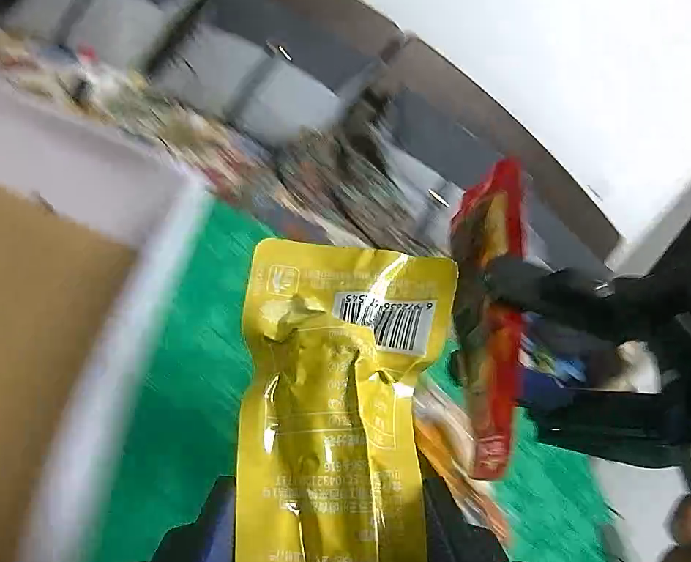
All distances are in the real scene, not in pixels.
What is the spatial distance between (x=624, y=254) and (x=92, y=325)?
2.126 m

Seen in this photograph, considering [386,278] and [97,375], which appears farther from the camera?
[97,375]

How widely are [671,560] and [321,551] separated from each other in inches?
7.15

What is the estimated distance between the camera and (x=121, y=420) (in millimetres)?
270

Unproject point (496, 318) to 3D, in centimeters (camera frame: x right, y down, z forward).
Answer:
(5.6, 1.2, 16.1)

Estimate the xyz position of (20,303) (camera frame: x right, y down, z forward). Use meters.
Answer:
(-0.251, 0.005, 0.285)

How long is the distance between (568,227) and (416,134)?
76.6 cm

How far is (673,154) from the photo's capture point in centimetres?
162.3

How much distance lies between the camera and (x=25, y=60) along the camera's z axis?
0.834 m

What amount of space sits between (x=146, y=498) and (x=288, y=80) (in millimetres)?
1220

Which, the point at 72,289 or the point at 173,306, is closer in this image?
the point at 72,289

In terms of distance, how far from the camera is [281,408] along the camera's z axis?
11.7cm

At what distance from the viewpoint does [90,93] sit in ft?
2.723

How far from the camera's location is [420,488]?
0.342ft

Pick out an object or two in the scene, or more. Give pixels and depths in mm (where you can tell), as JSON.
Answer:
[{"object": "yellow packet", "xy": [334, 514], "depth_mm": 99}, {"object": "white box", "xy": [87, 382]}, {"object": "green worktop", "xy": [189, 338], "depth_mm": 378}]

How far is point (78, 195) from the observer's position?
0.389 m

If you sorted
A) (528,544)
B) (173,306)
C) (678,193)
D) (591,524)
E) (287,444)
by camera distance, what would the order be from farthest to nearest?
(678,193) → (591,524) → (528,544) → (173,306) → (287,444)

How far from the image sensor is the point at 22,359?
251mm
